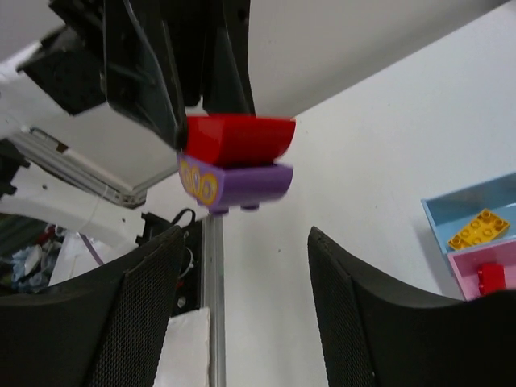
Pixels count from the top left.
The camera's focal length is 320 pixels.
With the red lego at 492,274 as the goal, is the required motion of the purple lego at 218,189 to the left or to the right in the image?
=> right
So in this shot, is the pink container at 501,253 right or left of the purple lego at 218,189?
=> right
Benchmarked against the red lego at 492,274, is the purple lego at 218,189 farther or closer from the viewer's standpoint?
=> closer
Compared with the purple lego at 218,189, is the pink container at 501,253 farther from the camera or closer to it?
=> farther
